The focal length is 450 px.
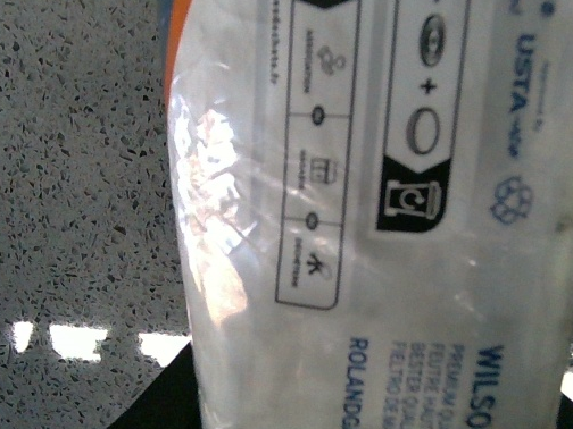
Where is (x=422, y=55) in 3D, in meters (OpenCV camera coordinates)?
(0.015, -0.017, 0.049)

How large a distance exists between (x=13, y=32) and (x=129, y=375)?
0.383 feet

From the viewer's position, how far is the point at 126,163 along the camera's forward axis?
0.139m

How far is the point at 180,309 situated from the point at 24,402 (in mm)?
80

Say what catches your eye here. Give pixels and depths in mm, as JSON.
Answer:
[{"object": "can", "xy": [406, 194], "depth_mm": 53}]

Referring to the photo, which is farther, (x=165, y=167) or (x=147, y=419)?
(x=165, y=167)

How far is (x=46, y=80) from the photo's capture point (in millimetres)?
140

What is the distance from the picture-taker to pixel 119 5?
0.129 meters

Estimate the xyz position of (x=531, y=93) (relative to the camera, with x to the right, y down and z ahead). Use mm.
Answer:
(26, -13, 48)

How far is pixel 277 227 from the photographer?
0.189 feet

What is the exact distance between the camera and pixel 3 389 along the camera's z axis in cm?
17.2

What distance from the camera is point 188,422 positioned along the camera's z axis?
0.067 m

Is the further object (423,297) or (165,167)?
(165,167)

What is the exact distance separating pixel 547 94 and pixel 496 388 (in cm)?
3.6

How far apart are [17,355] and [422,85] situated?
0.577 feet

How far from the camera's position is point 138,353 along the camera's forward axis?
153 mm

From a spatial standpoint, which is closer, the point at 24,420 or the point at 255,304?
the point at 255,304

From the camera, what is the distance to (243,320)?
2.40 inches
